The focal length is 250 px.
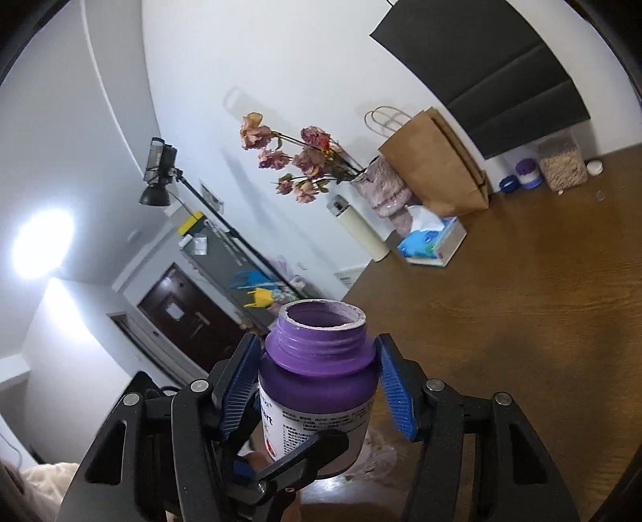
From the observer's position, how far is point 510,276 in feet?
0.937

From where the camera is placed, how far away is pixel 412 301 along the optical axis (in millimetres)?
457

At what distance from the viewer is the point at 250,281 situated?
266.1 centimetres

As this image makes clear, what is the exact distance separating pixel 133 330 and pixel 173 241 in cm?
173.9

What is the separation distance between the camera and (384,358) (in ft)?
0.329

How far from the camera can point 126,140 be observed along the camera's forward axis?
1344 millimetres

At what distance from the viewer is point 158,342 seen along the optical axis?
3.439 meters

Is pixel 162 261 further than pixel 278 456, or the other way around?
pixel 162 261

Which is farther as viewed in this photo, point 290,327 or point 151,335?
point 151,335

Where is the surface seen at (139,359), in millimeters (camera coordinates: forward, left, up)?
(2446, 2313, -1128)

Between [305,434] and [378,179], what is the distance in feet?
2.050

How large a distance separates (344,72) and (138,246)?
4.405 m

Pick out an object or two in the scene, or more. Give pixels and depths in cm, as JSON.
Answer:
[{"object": "brown wooden table", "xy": [522, 321], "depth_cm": 22.3}, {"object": "lamp stand", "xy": [161, 173], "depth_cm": 90.2}]

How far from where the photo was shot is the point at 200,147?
1.387 meters

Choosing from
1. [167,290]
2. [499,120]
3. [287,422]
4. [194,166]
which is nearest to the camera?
[287,422]

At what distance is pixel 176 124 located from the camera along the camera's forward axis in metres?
1.310

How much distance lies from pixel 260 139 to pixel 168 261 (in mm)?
4240

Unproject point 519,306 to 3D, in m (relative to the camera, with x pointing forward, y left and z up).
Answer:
(0.240, -0.266, -0.045)
